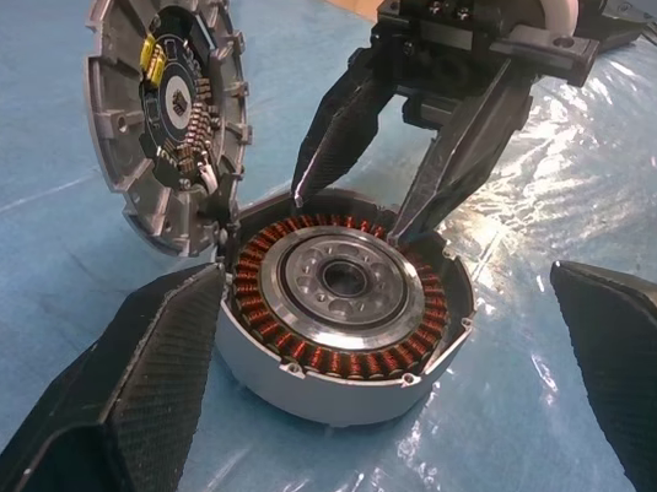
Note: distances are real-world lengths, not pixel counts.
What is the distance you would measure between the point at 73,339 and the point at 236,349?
65mm

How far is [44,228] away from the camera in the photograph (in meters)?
0.206

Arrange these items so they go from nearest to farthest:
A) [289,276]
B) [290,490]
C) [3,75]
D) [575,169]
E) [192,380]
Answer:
1. [192,380]
2. [290,490]
3. [289,276]
4. [3,75]
5. [575,169]

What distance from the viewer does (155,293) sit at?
7.9cm

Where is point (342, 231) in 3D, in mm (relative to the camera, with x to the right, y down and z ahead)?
(6, -6, 189)

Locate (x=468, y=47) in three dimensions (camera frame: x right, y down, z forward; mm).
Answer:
(52, -73, 174)

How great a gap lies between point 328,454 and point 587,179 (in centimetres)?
29.2

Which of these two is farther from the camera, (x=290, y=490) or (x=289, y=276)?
(x=289, y=276)

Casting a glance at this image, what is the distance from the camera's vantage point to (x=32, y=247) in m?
0.197

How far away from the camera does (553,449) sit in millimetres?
171

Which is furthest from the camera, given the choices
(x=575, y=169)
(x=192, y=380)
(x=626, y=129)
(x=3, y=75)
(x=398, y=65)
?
(x=626, y=129)

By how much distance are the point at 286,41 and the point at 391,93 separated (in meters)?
0.270

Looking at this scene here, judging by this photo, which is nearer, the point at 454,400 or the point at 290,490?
the point at 290,490

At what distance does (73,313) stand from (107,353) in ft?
0.416

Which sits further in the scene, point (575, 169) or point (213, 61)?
point (575, 169)

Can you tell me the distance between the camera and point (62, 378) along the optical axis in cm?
6.5

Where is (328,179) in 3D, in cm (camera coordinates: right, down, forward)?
(0.0, -2.6, 18.9)

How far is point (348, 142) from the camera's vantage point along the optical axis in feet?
0.623

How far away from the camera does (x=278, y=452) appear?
0.153 meters

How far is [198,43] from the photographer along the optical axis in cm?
15.4

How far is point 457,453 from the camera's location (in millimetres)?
164

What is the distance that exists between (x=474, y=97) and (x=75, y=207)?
178mm

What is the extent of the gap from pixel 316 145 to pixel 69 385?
0.435 feet
